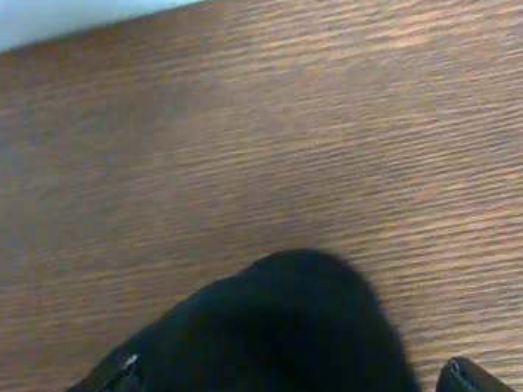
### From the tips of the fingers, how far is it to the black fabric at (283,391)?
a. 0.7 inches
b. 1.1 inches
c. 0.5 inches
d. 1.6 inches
b.

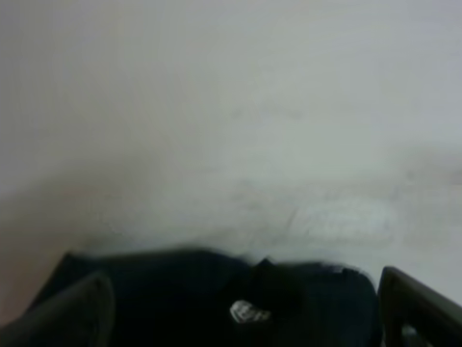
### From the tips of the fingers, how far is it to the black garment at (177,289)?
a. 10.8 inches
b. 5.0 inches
b.

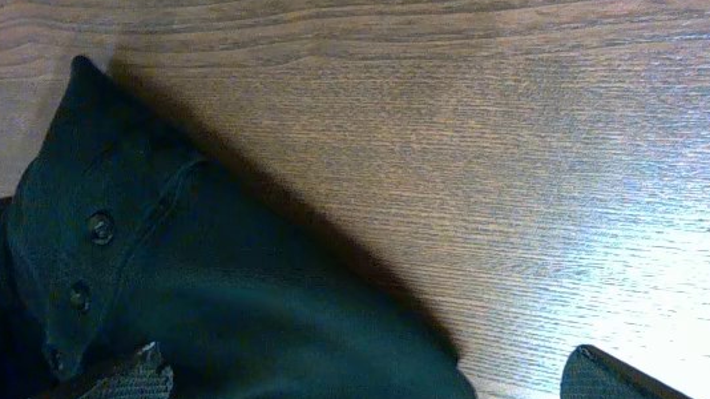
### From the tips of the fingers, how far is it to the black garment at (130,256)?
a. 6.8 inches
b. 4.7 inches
b.

